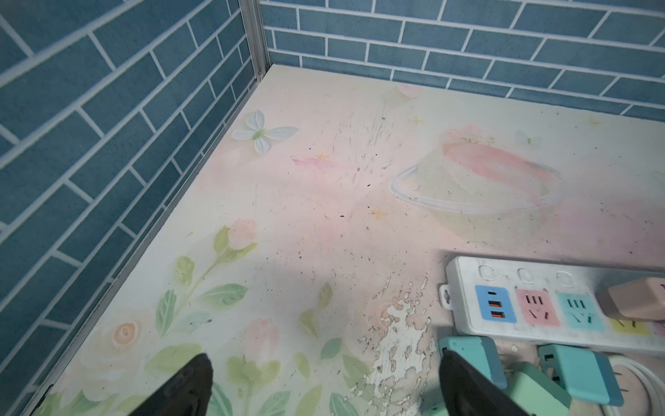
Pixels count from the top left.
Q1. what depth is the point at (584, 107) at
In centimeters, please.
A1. That's 49.2 cm.

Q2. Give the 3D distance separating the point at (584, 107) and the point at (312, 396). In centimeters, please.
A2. About 73.2 cm.

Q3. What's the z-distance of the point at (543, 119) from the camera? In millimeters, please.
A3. I'd estimate 448 mm.

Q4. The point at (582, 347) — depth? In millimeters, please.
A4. Around 234 mm.

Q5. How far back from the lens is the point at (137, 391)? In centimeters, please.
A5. It's roughly 23.8 cm from the lens.

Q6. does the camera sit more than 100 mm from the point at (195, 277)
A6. yes

